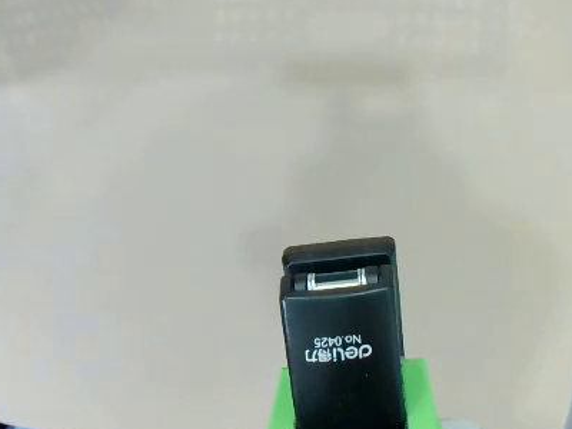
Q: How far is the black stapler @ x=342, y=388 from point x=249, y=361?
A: 0.295 metres.
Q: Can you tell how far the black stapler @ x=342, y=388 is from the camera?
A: 0.117 metres.
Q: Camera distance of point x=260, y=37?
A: 0.336 metres.
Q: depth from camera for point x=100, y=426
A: 0.442 metres.
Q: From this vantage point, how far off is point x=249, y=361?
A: 0.399 metres.
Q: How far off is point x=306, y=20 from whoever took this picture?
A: 0.329 metres.
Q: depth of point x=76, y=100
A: 0.366 metres.
